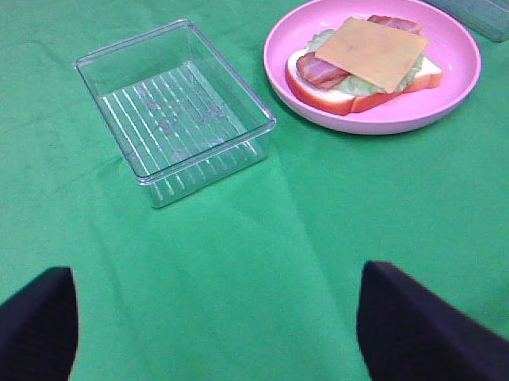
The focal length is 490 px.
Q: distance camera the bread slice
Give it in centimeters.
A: 47.7
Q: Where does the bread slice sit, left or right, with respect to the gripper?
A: right
